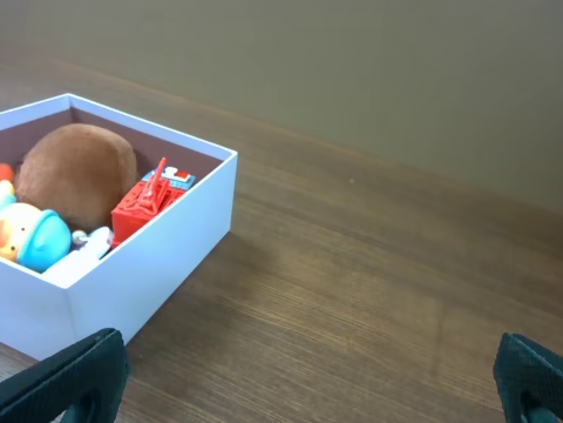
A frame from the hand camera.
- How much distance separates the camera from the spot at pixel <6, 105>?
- 54.2 centimeters, roughly.
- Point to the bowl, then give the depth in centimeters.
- I don't see any bowl in this image.
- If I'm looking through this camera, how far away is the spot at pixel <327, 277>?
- It's about 36.8 centimeters away.
